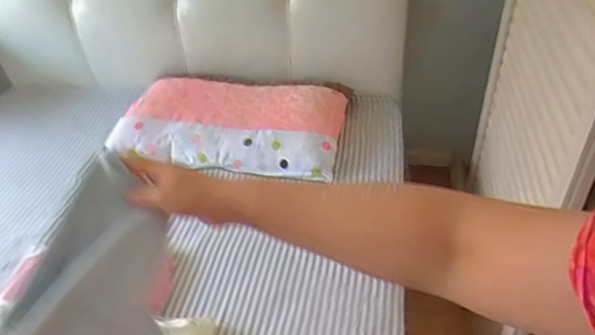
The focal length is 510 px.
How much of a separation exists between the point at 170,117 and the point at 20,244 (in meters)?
0.55

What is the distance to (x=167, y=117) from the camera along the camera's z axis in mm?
1609

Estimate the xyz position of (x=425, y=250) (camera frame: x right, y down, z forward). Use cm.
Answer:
(10.0, 6.4, 40.2)

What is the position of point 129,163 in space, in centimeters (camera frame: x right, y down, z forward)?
(-17.3, -0.4, 53.0)

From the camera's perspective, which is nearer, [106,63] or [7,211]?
[7,211]

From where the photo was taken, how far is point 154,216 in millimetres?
527

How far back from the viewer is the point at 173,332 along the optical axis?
3.436ft

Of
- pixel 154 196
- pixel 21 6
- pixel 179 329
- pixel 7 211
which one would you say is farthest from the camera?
pixel 21 6

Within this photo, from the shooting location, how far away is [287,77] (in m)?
1.96

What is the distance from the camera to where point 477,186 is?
6.088ft

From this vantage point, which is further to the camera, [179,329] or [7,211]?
[7,211]

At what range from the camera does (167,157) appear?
1.57 m

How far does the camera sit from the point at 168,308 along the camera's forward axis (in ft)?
3.77

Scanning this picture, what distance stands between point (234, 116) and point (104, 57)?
54.7 cm

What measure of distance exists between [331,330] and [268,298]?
0.15 metres

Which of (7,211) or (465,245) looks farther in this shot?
(7,211)

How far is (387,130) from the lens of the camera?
5.785 ft

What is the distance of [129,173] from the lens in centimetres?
53.0

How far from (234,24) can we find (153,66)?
320mm

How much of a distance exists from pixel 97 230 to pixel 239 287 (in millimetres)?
644

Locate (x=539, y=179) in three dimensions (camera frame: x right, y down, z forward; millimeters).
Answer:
(541, 27, 1149)

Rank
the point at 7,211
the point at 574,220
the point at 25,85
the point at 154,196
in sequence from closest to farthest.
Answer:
the point at 574,220 → the point at 154,196 → the point at 7,211 → the point at 25,85

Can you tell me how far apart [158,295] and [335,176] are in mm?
643
